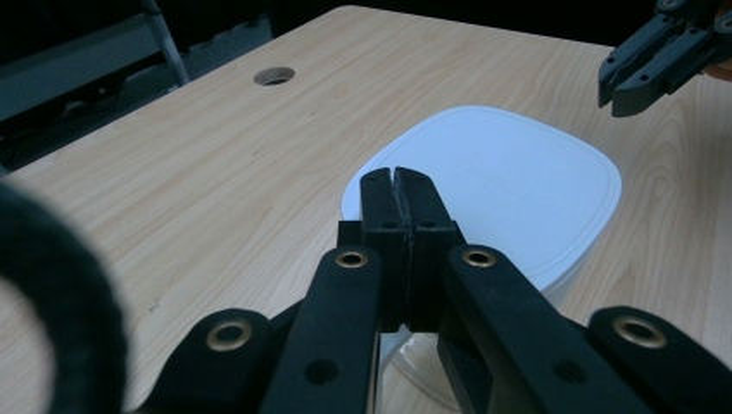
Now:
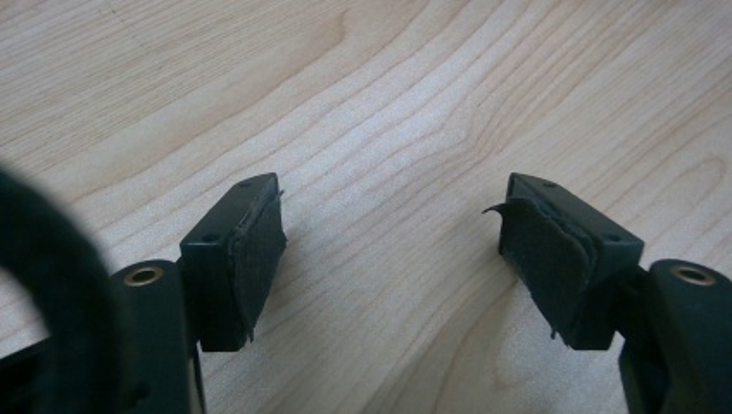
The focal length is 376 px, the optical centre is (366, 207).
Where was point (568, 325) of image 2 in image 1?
on the gripper
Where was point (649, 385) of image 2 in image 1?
on the gripper
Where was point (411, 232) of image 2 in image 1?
out of view
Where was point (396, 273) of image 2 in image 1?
out of view
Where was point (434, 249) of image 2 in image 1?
out of view
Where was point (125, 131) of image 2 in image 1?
out of view
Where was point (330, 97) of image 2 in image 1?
out of view
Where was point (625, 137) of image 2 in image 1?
out of view
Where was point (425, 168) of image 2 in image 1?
out of view
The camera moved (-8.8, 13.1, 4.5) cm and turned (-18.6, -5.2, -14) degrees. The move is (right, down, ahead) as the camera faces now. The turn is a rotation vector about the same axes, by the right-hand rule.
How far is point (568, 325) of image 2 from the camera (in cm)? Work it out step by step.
Match in image 1: it moves with the camera, so can't triangulate
Depth: about 7.2 cm
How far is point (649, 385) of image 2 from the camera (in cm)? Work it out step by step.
Match in image 1: it moves with the camera, so can't triangulate
Depth: about 5.8 cm
